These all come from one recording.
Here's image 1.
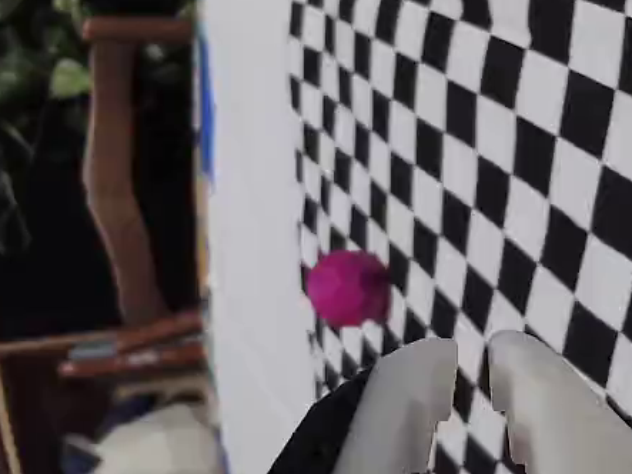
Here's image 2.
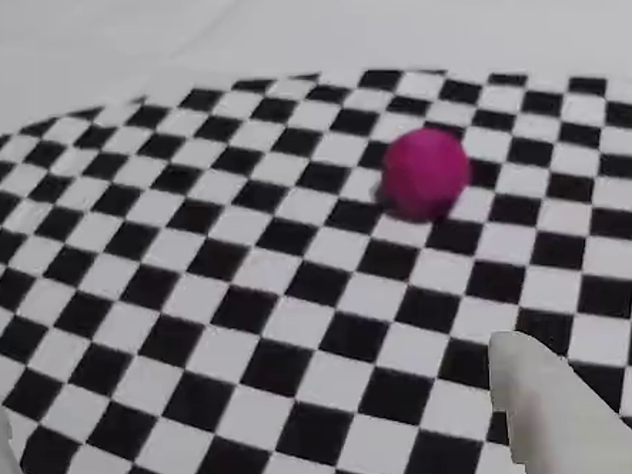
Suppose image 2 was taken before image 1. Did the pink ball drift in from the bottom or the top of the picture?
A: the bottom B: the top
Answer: B: the top
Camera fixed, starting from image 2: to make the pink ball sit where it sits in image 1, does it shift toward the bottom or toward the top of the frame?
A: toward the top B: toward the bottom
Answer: B: toward the bottom
